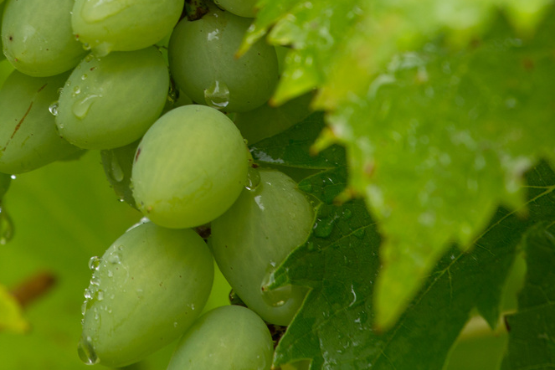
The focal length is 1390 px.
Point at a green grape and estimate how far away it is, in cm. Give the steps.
Position in the image: (263, 244)
Edge pixels: (258, 314), (269, 169)
Apparent size = sqrt((269 - 258)**2 + (314 - 169)**2) = 145 px
Actual size ~ 2.1 cm
Depth = focal length * actual size / apparent size = 1390 * 2.1 / 145 = 20.1 cm
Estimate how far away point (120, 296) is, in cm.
19.4
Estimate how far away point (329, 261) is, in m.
0.198
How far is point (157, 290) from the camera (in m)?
0.195
